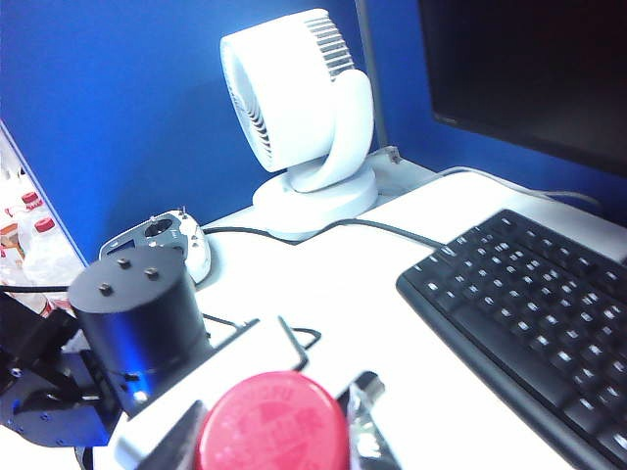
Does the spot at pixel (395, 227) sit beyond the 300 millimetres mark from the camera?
Yes.
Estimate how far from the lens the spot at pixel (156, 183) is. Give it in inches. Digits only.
29.2
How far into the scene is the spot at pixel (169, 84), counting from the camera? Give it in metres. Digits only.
0.690
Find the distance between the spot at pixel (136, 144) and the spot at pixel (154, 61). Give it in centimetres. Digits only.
12.9
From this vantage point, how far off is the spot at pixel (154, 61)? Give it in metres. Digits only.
0.668
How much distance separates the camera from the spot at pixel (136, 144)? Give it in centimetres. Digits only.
70.3
